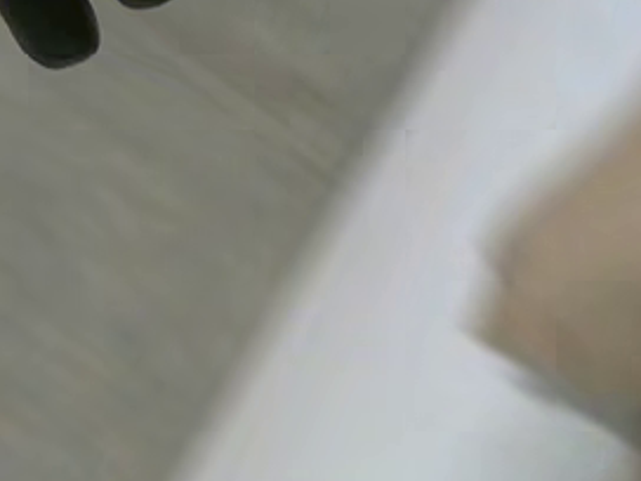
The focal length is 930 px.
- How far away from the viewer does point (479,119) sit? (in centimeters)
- Close to 67.6 centimeters.
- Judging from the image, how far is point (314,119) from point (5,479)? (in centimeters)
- About 38.2 centimeters.
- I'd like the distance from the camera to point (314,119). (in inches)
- It's 31.6 inches away.
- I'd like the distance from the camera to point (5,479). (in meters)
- Roughly 0.743 meters from the viewpoint.
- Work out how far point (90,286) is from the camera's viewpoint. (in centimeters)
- It's 75.3 centimeters away.
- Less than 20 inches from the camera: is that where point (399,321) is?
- no
